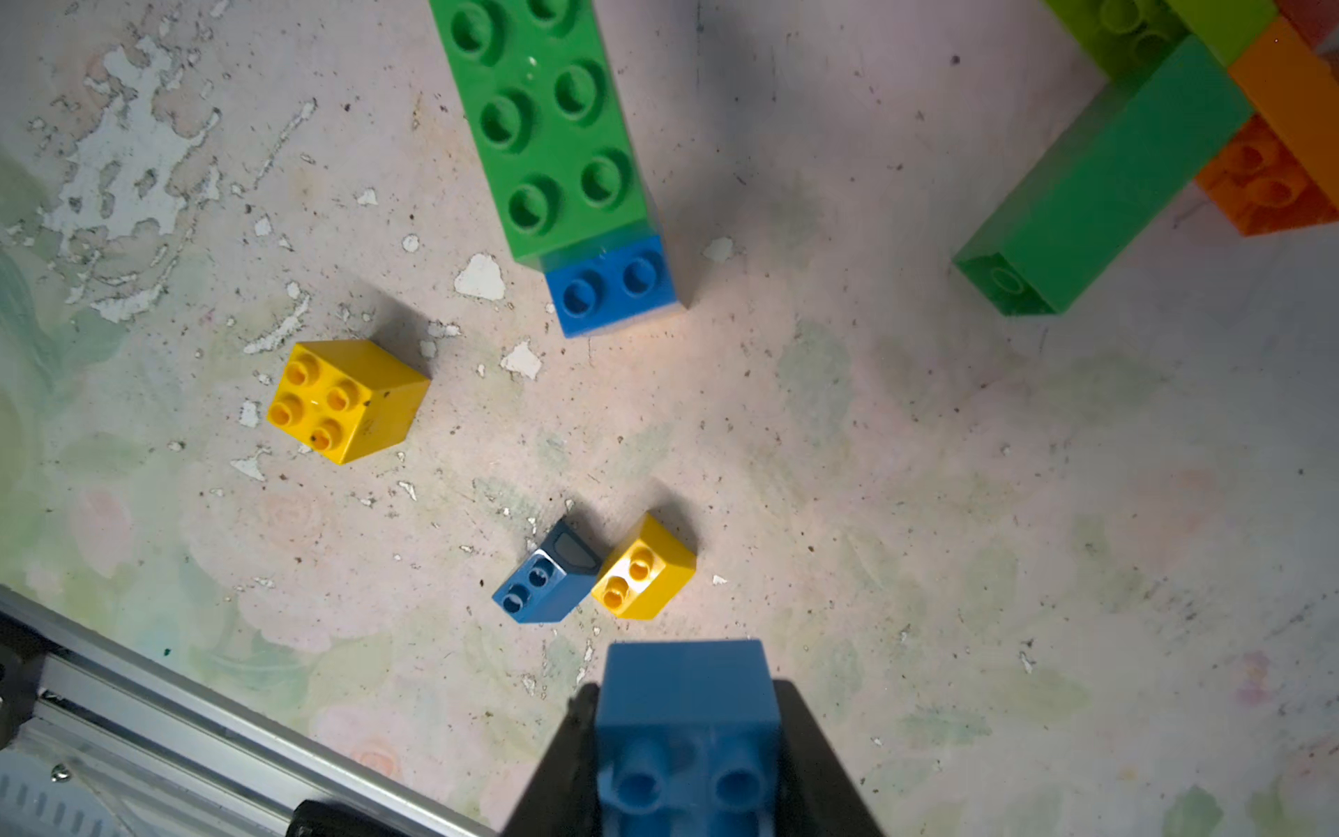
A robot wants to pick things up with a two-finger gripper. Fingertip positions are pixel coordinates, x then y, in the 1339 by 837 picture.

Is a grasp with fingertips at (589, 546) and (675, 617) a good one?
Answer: No

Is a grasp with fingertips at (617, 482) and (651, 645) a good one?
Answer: Yes

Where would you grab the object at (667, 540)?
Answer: [[583, 502], [716, 619]]

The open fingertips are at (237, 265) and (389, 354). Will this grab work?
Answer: No

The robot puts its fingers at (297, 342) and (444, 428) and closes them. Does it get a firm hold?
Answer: Yes

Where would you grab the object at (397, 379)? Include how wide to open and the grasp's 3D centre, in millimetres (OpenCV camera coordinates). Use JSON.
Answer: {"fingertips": [[285, 338], [451, 442]], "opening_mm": 79, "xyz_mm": [-131, -17, 200]}

